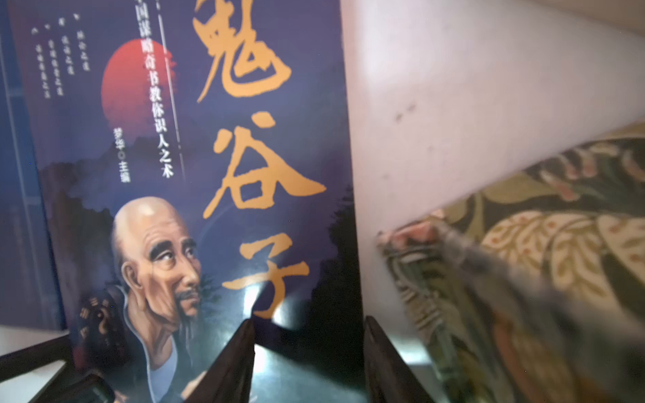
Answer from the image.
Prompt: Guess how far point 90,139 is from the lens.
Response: 10.1 cm

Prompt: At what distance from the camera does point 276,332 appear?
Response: 9.7 cm

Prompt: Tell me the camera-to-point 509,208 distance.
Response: 8.4 cm

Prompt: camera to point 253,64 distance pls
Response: 8.5 cm

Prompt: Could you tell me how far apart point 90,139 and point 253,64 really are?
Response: 8.6 cm

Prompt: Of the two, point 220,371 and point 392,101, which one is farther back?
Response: Point 392,101

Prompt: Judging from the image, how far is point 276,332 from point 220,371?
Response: 3.3 cm

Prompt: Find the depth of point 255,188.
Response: 9.2 cm

